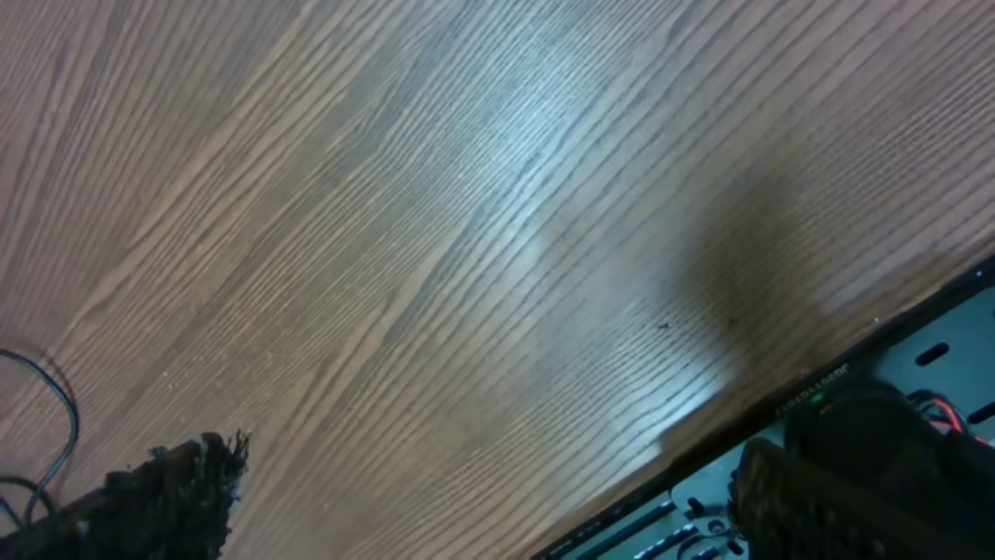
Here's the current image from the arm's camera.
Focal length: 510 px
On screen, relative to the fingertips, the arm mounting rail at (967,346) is higher.
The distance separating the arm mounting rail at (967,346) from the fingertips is 11.3 in.
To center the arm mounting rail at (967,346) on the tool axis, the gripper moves 9.4 in right and 2.6 in down.
